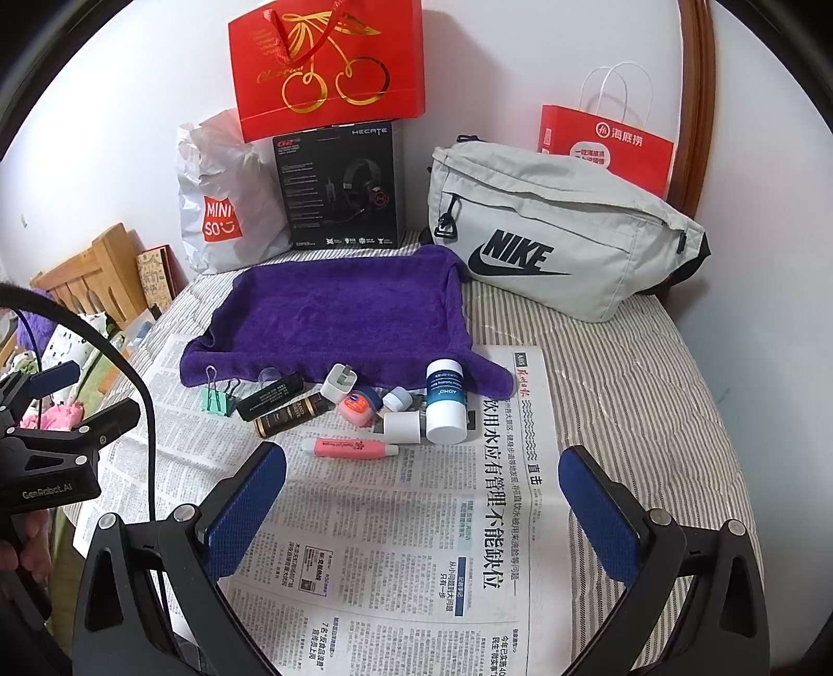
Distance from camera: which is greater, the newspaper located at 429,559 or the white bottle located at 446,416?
white bottle
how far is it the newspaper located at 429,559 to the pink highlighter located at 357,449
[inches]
4.5
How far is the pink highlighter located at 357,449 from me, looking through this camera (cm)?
26.7
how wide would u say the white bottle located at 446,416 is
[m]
0.034
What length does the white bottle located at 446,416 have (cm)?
8.1
